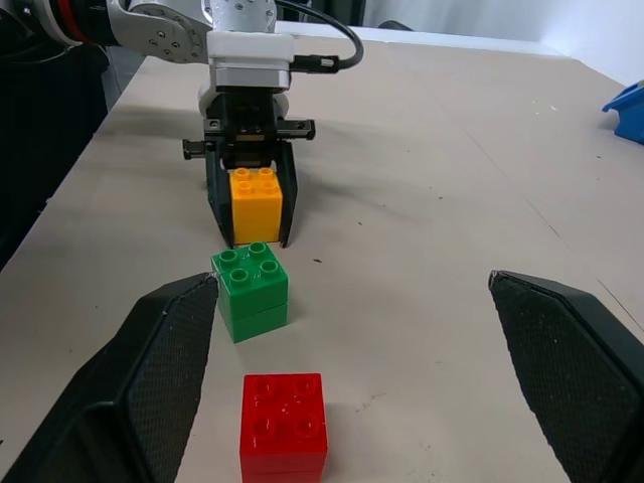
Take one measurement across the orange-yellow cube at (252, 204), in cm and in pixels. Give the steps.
Physical span ≈ 3.0 cm
Endpoints: (232, 206), (282, 203)
Span in the image = sqrt((282 - 232)^2 + (206 - 203)^2) = 50 px
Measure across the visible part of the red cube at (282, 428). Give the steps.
Physical span ≈ 3.0 cm
Endpoints: (242, 428), (325, 428)
Span in the image = 325 - 242 = 83 px
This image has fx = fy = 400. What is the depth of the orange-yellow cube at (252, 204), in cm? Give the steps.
Depth = focal length * physical span / span in the image = 400 * 3.0 / 50 = 24.0 cm
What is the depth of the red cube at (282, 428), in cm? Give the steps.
Depth = focal length * physical span / span in the image = 400 * 3.0 / 83 = 14.5 cm
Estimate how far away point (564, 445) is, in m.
0.073
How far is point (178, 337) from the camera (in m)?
0.074
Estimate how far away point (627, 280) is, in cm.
26.6
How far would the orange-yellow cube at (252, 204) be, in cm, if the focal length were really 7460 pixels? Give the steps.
Depth = focal length * physical span / span in the image = 7460 * 3.0 / 50 = 447.6 cm
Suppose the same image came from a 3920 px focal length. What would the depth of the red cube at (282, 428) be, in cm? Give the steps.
Depth = focal length * physical span / span in the image = 3920 * 3.0 / 83 = 141.7 cm
